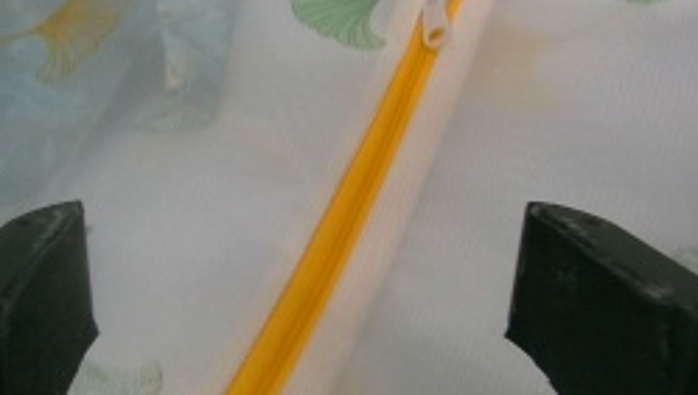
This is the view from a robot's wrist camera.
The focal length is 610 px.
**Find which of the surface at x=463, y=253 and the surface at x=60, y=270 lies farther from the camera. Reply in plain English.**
Of the surface at x=463, y=253 and the surface at x=60, y=270, the one farther from the camera is the surface at x=463, y=253.

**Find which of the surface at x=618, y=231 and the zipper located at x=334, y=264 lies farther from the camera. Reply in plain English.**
Of the surface at x=618, y=231 and the zipper located at x=334, y=264, the one farther from the camera is the zipper located at x=334, y=264.

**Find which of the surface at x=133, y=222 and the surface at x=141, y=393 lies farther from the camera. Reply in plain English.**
Of the surface at x=133, y=222 and the surface at x=141, y=393, the one farther from the camera is the surface at x=133, y=222.

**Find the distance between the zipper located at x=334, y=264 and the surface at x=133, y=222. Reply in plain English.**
distance from the zipper located at x=334, y=264 to the surface at x=133, y=222 is roughly 2.4 in

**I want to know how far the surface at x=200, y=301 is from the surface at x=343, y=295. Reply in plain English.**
The estimated distance from the surface at x=343, y=295 to the surface at x=200, y=301 is 1.5 in.

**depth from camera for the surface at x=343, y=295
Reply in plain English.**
Along the camera's viewing axis, the surface at x=343, y=295 is 6.0 in out.

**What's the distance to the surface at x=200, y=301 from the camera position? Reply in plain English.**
In this image, the depth of the surface at x=200, y=301 is roughly 6.1 in.

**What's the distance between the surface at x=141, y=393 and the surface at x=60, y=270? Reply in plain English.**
In the real scene, the surface at x=141, y=393 and the surface at x=60, y=270 are separated by 2.8 in, point to point.

